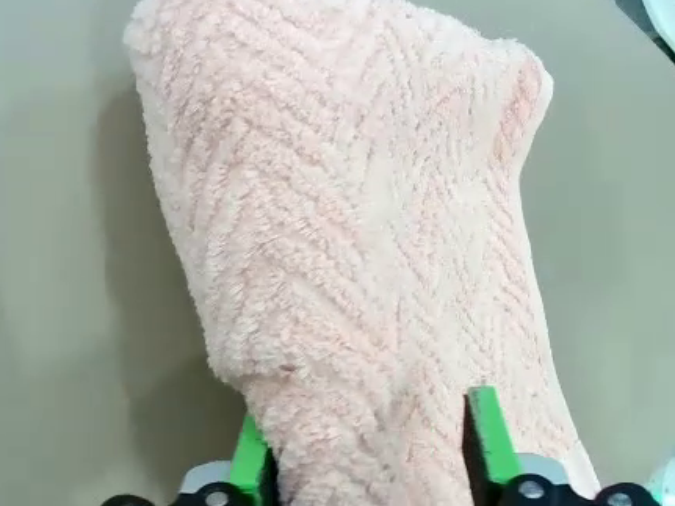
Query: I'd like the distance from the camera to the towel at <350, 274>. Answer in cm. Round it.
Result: approx. 16 cm
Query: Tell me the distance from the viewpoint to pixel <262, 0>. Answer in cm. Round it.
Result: approx. 16 cm
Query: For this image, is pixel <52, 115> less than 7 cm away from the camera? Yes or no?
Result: no
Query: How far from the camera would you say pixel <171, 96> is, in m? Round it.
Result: approx. 0.15 m
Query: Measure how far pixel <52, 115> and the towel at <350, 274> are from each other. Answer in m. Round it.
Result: approx. 0.12 m
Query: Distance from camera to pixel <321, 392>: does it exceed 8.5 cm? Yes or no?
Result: yes
